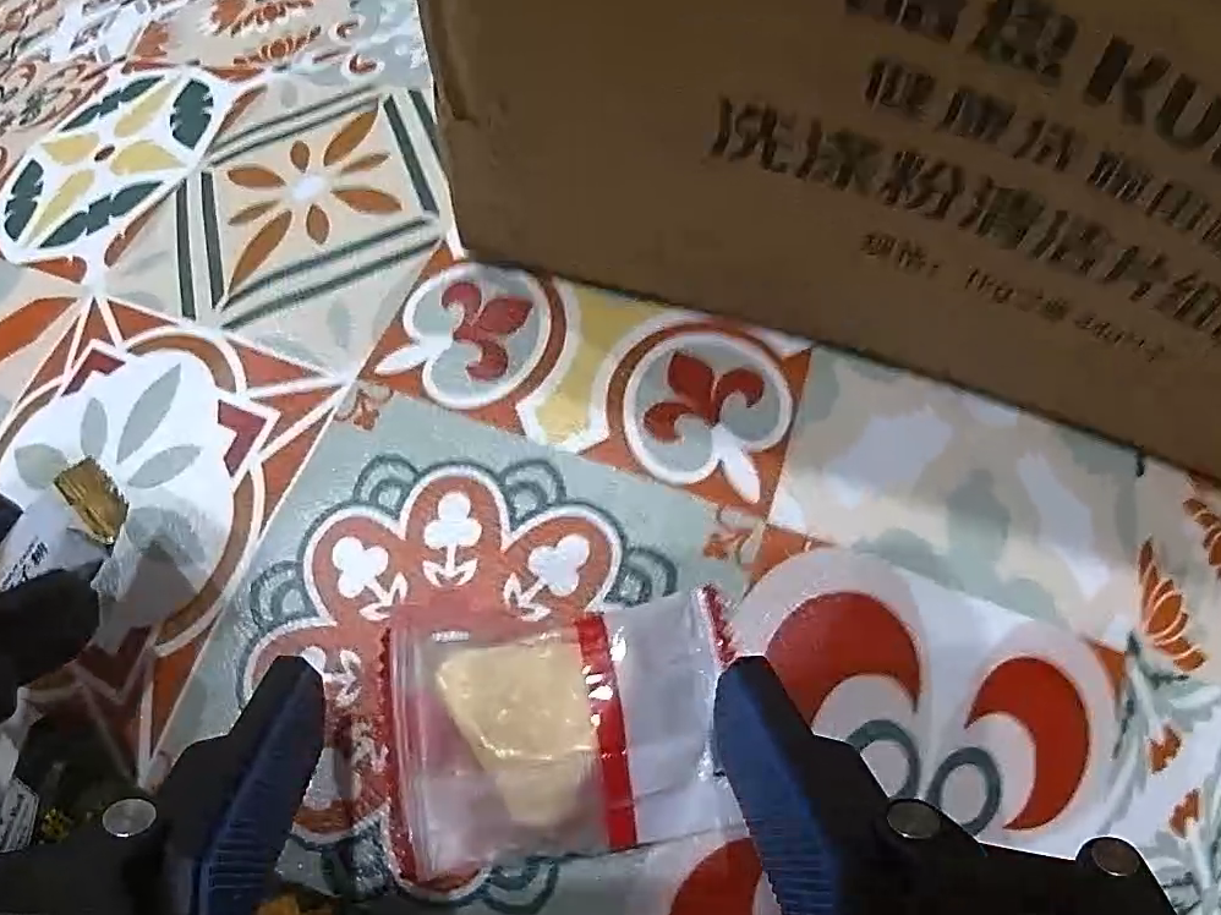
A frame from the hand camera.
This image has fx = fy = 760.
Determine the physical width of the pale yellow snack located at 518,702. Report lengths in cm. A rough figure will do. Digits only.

2

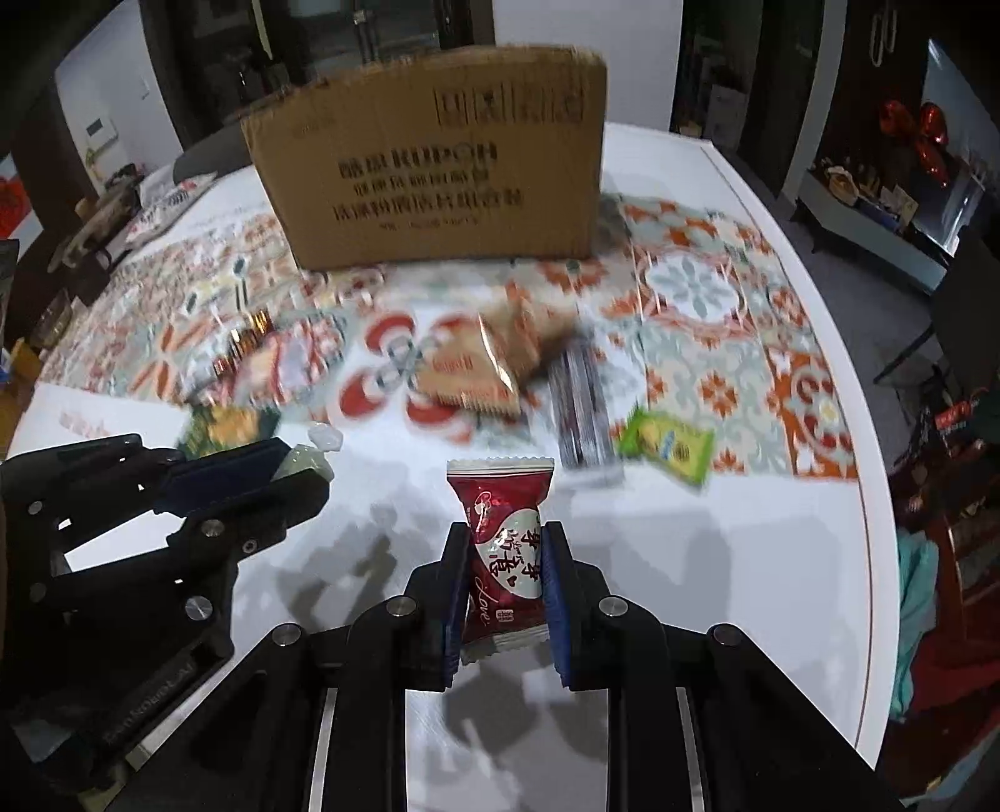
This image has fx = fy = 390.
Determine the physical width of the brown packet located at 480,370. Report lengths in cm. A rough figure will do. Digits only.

4

